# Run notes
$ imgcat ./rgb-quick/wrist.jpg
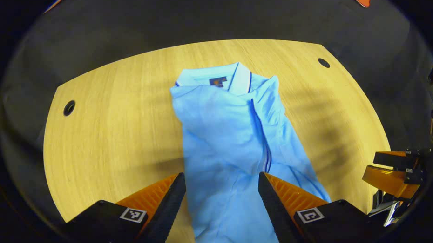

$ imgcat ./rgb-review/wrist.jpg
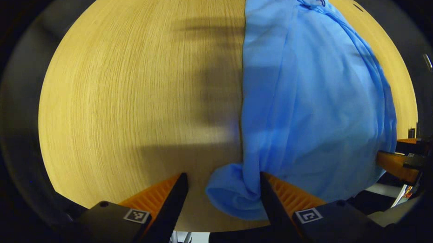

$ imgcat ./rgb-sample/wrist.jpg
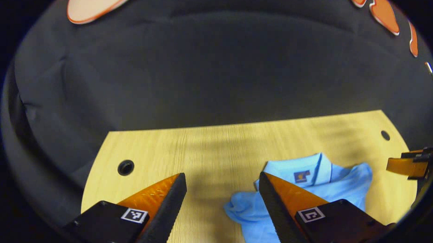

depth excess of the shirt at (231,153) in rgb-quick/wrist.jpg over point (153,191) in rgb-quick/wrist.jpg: 119 mm
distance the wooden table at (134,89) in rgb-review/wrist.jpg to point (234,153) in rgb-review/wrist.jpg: 136 mm
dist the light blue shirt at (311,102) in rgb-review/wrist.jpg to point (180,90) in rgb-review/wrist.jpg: 149 mm
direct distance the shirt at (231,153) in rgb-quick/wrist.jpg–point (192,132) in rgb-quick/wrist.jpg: 76 mm
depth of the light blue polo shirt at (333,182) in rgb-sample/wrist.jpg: 222 mm
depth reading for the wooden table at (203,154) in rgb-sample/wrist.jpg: 340 mm
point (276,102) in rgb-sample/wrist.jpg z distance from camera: 325 mm
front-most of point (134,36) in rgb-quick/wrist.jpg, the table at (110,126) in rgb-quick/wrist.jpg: the table at (110,126) in rgb-quick/wrist.jpg
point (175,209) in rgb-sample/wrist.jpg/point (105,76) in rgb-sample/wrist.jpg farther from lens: point (105,76) in rgb-sample/wrist.jpg
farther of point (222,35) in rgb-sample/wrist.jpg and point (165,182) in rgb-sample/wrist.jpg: point (222,35) in rgb-sample/wrist.jpg
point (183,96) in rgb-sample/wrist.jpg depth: 313 mm
